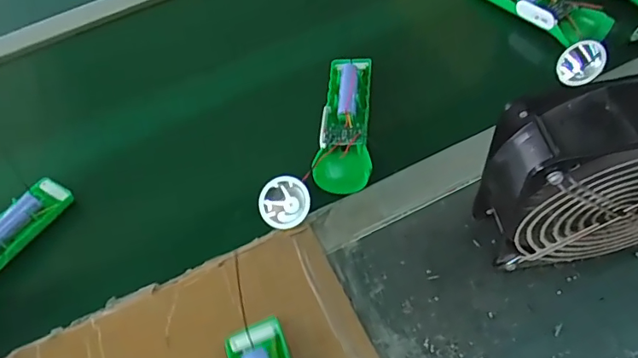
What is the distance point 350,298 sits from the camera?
381 mm

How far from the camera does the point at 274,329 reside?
0.355 metres

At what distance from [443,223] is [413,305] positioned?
0.073 metres

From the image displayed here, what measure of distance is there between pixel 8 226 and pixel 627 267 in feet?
1.656

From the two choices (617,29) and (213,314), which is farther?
(617,29)

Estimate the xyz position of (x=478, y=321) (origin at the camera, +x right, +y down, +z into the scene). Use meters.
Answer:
(0.118, 0.106, 0.367)

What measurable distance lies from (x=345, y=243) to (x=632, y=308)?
0.705 feet

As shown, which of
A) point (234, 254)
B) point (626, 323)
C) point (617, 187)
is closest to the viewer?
point (617, 187)

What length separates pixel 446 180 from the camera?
425 millimetres

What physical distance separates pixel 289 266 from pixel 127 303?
0.137 m

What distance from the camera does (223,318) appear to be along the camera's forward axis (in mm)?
394

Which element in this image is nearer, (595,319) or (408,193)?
(595,319)

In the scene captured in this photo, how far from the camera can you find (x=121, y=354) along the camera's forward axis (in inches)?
15.24

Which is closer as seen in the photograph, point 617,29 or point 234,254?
point 234,254

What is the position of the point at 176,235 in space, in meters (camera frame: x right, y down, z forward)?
(-0.217, 0.086, 0.752)

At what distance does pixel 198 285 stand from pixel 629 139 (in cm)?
32.2

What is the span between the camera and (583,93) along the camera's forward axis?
0.932 feet

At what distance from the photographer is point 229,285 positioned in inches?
15.95

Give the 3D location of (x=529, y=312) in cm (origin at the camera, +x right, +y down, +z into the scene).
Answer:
(15.5, 9.8, 36.4)

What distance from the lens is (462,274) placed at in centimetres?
38.7

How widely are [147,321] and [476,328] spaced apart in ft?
0.839

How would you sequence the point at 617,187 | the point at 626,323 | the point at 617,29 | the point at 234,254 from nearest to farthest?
the point at 617,187 → the point at 626,323 → the point at 234,254 → the point at 617,29

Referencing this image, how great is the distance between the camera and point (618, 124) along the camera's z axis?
0.270 metres
